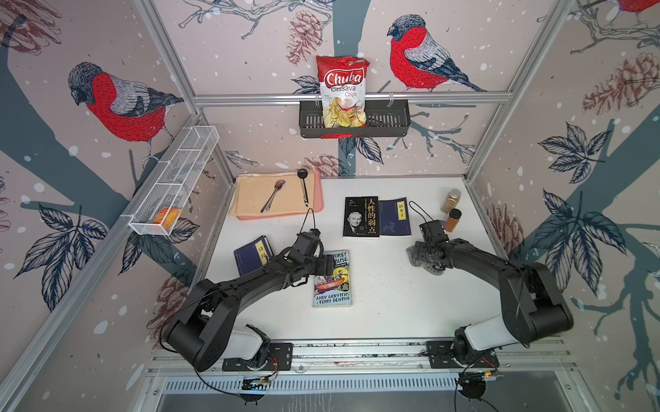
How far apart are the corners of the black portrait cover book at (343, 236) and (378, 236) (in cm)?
14.3
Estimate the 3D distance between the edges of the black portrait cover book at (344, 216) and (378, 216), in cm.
14.4
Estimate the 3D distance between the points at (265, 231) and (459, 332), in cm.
76.4
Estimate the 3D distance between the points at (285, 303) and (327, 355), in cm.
21.2
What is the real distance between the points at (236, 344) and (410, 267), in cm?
63.1
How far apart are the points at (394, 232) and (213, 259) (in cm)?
72.0
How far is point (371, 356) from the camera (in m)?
0.762
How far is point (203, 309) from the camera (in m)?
0.484
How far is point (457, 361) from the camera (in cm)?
72.6
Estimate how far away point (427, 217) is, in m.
1.083
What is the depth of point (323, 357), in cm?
76.0
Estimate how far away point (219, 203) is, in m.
1.197
